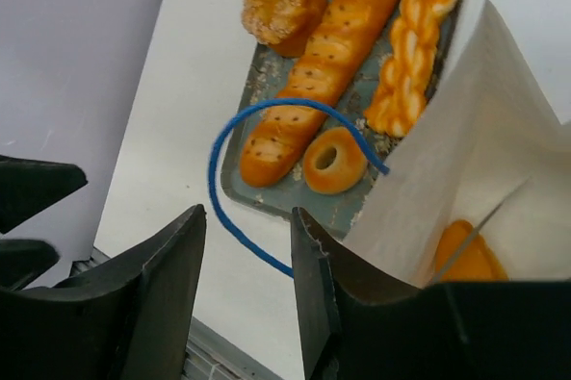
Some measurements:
Q1. How far does the paper bag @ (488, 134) lie from the point of view of this shot? Roughly is fine.
A1. 43 cm

Q2. Would you say the tray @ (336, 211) is left or right of the gripper?
A2. right

Q3. How much farther forward along the gripper's pointing direction is the orange pastry @ (283, 11) than the fingertips? Roughly is fine.
A3. 43 cm

Q4. What is the separation between the fingertips and the donut @ (334, 160)? Roughly is fine.
A4. 36 cm

